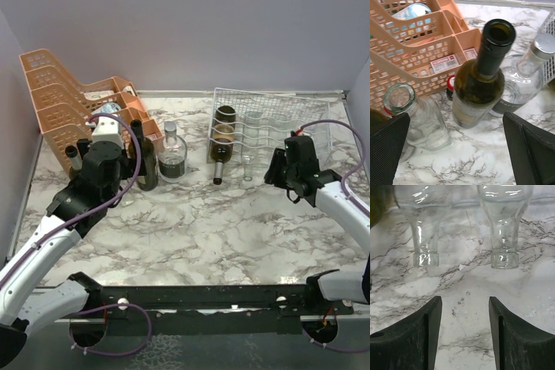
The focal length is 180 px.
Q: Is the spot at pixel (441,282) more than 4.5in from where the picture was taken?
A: yes
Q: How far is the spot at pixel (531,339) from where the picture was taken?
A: The spot at pixel (531,339) has a depth from the camera of 2.4in.
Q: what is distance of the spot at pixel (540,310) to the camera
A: The photo places the spot at pixel (540,310) at a depth of 8.9in.
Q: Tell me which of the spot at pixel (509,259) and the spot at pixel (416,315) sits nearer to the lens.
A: In the comparison between the spot at pixel (509,259) and the spot at pixel (416,315), the closer to the camera is the spot at pixel (416,315).
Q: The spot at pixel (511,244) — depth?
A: The spot at pixel (511,244) has a depth from the camera of 8.9in.
